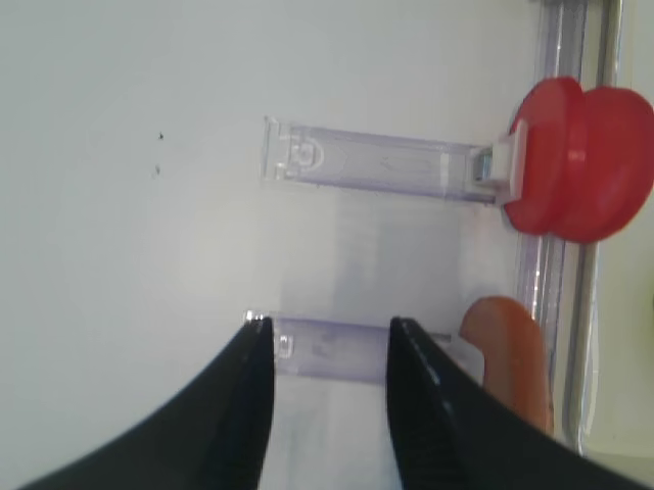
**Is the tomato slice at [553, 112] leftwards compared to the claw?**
no

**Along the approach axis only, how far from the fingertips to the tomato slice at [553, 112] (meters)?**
approximately 0.144 meters

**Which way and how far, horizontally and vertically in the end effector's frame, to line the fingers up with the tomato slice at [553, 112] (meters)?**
right by 0.110 meters, up by 0.030 meters

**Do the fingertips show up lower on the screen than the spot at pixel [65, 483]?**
no

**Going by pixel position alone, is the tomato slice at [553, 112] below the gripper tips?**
no

